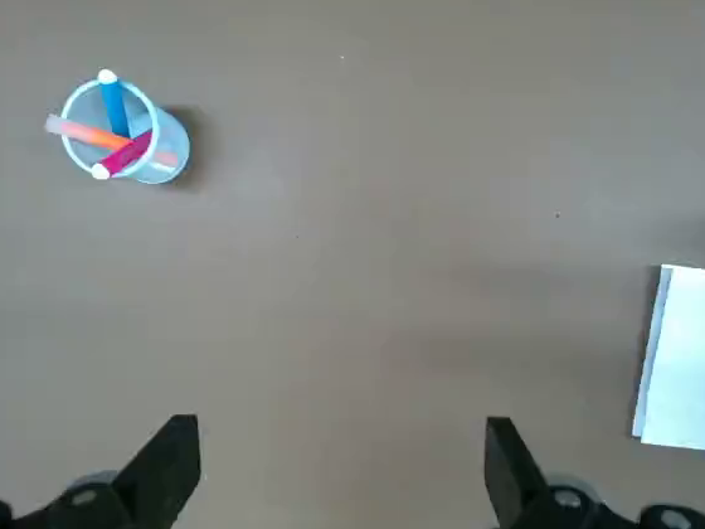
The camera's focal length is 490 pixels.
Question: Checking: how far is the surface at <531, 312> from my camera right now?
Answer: Roughly 562 millimetres from the viewpoint.

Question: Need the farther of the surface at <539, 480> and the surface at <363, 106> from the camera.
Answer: The surface at <363, 106> is further away.

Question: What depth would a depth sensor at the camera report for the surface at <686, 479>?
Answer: That's 571 millimetres.

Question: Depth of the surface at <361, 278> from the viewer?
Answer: Looks like 563 millimetres.

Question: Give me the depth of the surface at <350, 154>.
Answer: I'd estimate 553 millimetres.

